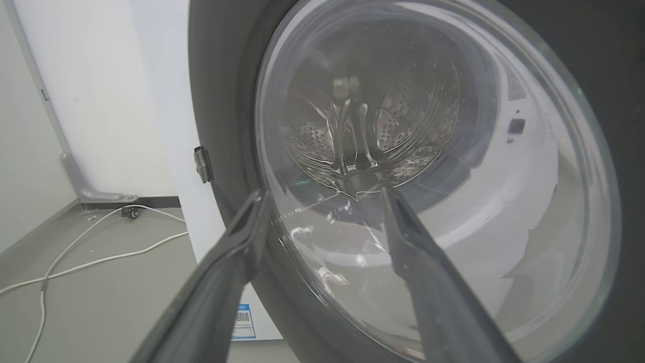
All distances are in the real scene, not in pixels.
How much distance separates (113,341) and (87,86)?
2.617 ft

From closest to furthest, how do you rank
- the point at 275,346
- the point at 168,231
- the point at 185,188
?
the point at 185,188, the point at 275,346, the point at 168,231

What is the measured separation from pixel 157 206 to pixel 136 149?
0.804 ft

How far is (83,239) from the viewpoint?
3.214ft

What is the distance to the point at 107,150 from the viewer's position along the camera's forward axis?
1.02 metres

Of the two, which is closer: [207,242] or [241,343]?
[207,242]

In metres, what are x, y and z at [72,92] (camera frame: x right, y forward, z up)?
(-0.838, 0.927, 0.299)

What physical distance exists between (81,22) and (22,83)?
0.28 metres

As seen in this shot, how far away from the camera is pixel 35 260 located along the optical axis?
88.7 cm

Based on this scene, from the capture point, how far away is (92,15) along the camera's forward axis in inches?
32.20

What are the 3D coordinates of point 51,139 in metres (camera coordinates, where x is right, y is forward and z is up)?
(-0.955, 0.974, 0.147)

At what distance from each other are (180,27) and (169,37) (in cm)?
1.9

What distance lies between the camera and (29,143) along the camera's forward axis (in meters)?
0.89

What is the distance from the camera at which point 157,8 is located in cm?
31.7

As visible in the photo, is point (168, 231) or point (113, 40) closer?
point (113, 40)

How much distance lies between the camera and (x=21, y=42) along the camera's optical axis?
838 mm

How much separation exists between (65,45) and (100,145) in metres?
0.34

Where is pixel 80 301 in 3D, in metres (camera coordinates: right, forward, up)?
(-0.649, 0.744, -0.323)

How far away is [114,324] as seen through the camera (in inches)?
26.85

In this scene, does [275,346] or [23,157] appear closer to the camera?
[275,346]

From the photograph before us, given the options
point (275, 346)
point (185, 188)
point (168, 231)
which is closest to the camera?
point (185, 188)

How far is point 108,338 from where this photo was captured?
2.136ft

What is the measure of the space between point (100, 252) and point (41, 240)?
0.24m
